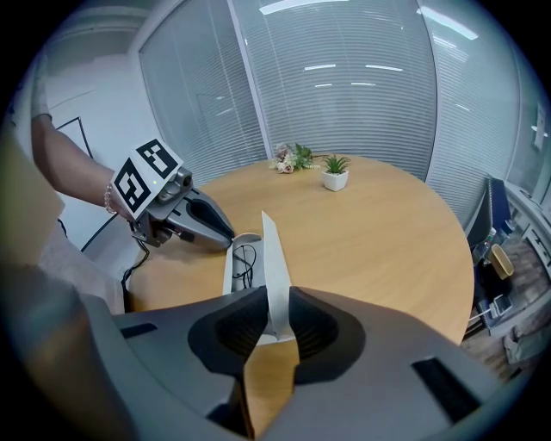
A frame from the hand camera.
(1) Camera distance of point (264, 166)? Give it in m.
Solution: Point (264, 166) sits about 0.673 m away.
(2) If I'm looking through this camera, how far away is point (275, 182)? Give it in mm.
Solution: It's 457 mm away.
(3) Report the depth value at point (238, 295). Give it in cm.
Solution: 8.9 cm.
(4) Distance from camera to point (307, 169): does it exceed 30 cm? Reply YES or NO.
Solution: YES
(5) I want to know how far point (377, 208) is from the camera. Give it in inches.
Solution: The depth is 9.3 in.
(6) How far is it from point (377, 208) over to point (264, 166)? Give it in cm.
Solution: They're about 58.7 cm apart.
